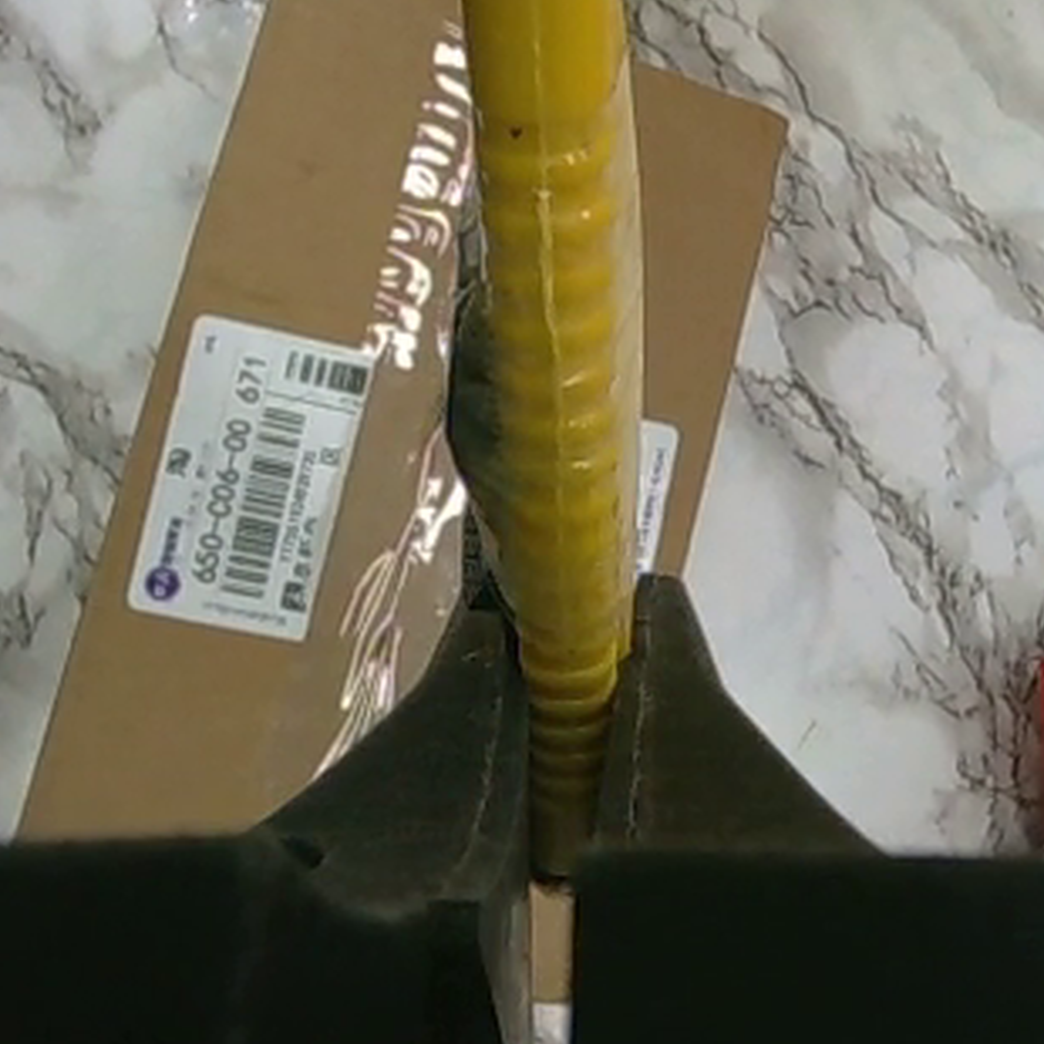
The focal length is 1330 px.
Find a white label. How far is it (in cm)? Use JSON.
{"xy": [267, 405], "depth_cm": 33.5}
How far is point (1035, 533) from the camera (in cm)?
48.7
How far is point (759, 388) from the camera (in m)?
0.465
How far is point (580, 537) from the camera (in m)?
0.095
